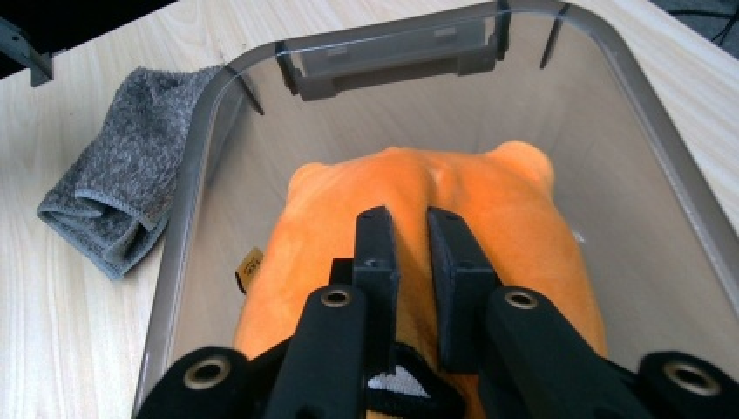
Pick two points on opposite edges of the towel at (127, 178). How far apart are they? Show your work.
Real span: about 17.0 cm
Edge pixels: (80, 248), (202, 70)
Apparent span = sqrt((202 - 80)^2 + (248 - 70)^2) = 216 px
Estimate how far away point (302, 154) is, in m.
0.20
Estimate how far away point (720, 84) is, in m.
0.27
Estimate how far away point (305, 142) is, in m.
0.20
